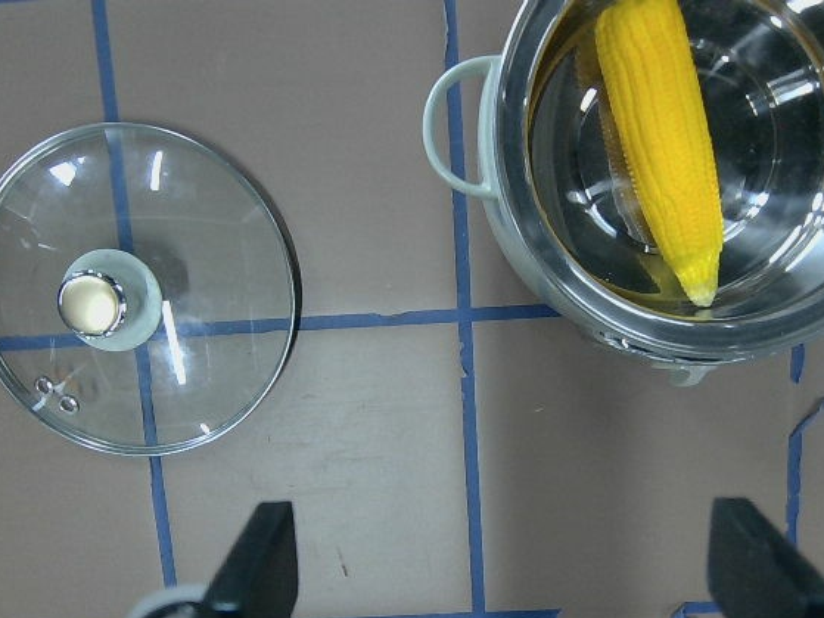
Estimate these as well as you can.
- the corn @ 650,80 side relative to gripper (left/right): right
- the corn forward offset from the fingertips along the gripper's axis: 0.263m
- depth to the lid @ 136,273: 0.457m
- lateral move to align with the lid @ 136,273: 0.227m to the left
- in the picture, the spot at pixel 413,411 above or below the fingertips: above
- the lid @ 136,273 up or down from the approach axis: up
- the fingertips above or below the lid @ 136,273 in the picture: below
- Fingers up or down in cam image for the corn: up
